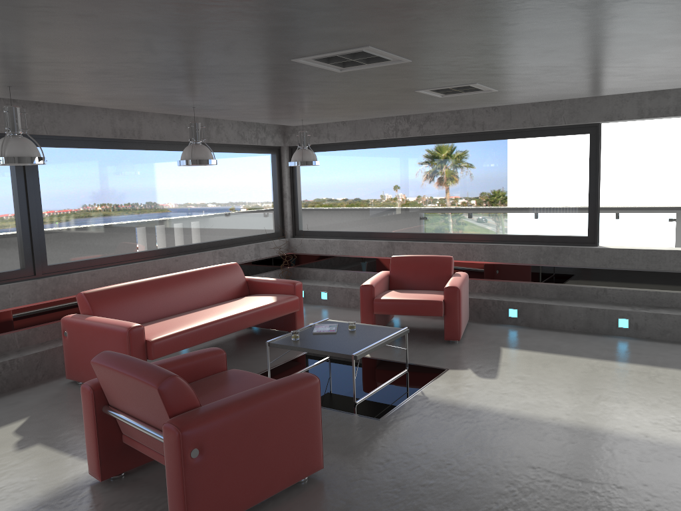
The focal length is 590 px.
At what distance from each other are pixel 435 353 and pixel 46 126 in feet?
15.6

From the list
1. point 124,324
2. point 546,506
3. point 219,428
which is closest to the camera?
point 219,428

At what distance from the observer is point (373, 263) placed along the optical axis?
29.2 ft

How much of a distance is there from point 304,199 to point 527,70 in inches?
223

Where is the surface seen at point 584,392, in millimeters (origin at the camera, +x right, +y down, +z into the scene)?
(2101, 1180, 5069)

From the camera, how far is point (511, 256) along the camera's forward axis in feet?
25.4

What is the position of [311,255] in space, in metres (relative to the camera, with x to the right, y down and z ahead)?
(-0.47, 0.01, 9.49)

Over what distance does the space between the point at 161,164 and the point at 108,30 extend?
491cm

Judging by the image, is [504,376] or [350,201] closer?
[504,376]

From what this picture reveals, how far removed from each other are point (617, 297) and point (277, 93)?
4782 mm

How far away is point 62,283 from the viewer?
636 centimetres

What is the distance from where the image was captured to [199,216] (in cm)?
821

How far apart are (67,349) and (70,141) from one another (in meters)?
2.33

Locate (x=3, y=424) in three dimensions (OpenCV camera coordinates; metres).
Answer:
(-2.76, 1.38, 4.83)

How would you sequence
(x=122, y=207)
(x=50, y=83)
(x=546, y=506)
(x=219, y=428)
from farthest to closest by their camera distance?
(x=122, y=207) → (x=50, y=83) → (x=546, y=506) → (x=219, y=428)

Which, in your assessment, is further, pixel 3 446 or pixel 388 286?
pixel 388 286

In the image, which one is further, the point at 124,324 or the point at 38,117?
the point at 38,117

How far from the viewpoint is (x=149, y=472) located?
155 inches

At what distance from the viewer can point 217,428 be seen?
315cm

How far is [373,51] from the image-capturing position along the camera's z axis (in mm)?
3554

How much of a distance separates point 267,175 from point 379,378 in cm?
478

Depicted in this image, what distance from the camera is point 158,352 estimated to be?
5.37 metres

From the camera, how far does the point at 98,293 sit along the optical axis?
589 cm
